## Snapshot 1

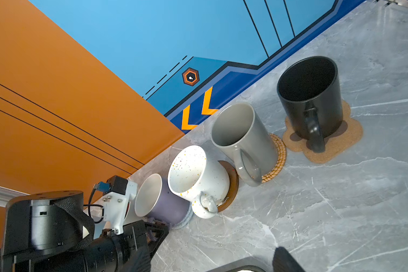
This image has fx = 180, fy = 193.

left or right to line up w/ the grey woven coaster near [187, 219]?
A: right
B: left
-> B
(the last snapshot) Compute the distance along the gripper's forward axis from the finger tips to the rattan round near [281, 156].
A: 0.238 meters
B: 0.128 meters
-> A
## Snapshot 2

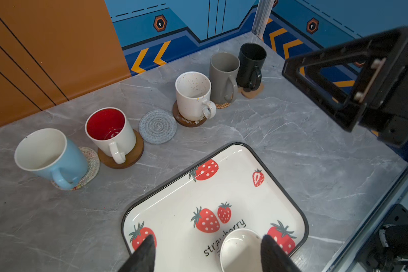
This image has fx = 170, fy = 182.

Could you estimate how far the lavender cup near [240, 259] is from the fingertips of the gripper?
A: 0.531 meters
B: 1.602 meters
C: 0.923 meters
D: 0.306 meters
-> D
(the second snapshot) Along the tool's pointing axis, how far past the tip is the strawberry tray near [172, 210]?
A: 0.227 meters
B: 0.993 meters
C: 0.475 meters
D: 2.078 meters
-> A
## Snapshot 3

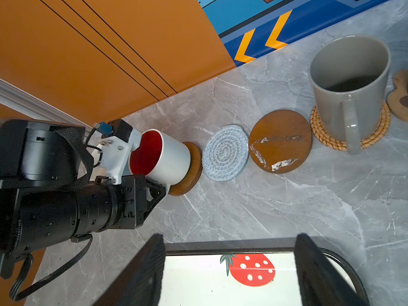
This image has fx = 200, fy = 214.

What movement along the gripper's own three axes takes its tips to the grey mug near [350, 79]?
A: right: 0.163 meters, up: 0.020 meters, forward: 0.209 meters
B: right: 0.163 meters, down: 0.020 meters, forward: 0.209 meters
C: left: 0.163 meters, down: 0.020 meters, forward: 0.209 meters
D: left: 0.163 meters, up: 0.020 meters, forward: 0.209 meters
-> A
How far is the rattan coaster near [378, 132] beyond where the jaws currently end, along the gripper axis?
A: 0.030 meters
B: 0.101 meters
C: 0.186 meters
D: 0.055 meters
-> C
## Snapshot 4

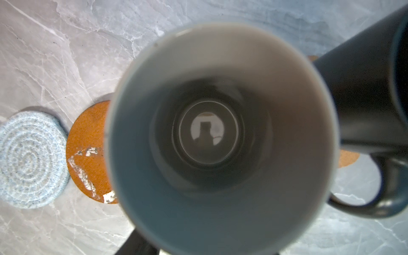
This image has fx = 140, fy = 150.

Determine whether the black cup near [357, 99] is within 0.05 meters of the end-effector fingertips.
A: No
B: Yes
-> A
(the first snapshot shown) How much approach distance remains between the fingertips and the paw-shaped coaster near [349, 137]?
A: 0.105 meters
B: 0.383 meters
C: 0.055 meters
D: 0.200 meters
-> D
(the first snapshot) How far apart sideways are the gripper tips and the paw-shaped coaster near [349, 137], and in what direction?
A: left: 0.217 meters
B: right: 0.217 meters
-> B
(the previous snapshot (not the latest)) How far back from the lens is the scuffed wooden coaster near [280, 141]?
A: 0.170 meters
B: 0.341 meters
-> B
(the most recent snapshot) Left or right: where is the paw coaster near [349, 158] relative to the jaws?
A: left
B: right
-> B
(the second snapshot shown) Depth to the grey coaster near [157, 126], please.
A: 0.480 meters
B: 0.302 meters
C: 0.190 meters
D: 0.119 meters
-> A
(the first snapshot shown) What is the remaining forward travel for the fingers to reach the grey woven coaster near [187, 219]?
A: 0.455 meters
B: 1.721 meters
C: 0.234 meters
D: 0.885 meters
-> C
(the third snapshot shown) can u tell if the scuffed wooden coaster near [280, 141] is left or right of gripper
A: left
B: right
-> B
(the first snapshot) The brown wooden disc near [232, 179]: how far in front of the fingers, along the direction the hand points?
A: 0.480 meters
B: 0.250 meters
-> B
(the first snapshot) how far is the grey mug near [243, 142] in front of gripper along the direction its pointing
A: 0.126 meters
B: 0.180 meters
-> B
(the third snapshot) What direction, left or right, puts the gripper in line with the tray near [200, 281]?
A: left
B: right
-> A
